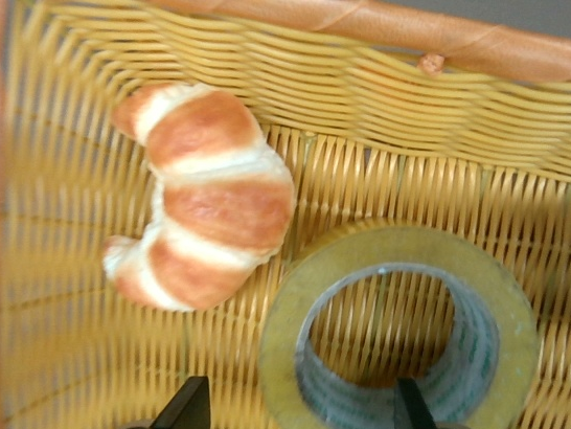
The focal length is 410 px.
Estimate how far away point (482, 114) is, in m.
0.162
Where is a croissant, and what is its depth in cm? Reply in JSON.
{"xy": [224, 193], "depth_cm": 15.5}
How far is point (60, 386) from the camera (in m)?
0.190
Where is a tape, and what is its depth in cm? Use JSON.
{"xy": [338, 419], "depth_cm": 18.2}
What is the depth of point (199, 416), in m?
0.144
